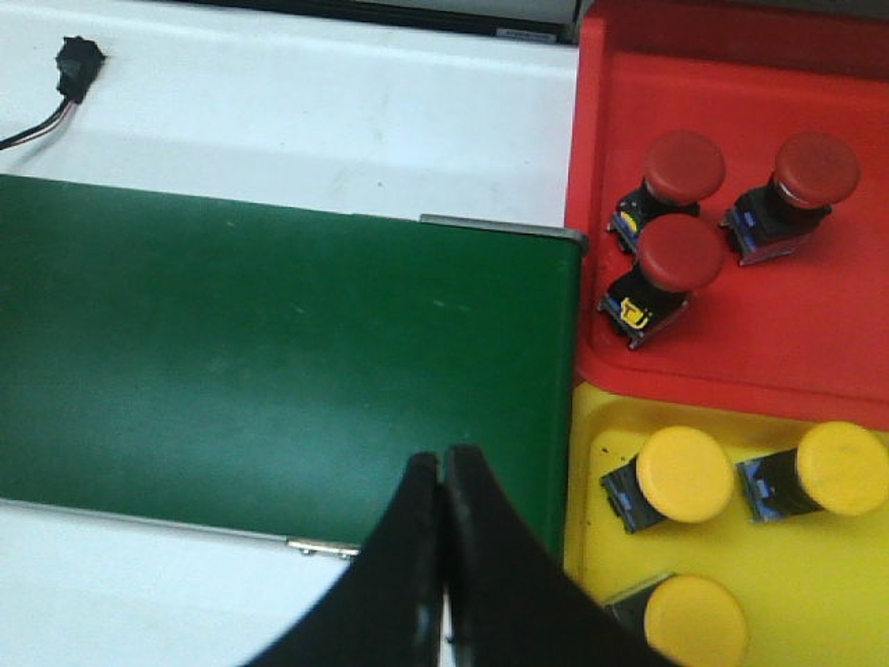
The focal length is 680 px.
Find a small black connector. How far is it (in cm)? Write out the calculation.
Position in the image: (78, 61)
Endpoints: (62, 93), (88, 41)
Size in the image = sqrt((88 - 62)^2 + (93 - 41)^2) = 58 px
Actual size ≈ 3.8 cm
Depth = focal length * actual size / size in the image = 680 * 3.8 / 58 = 44.6 cm
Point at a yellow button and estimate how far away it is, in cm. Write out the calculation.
Position in the image: (841, 457)
Endpoints: (842, 421), (842, 514)
Size in the image = 514 - 421 = 93 px
Actual size ≈ 3.6 cm
Depth = focal length * actual size / size in the image = 680 * 3.6 / 93 = 26.3 cm
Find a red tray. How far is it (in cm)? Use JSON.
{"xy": [785, 339], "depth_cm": 36.8}
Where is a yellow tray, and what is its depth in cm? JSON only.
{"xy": [807, 577], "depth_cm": 32.8}
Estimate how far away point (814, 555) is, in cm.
33.1
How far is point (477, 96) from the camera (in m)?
0.432
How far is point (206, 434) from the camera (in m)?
0.288
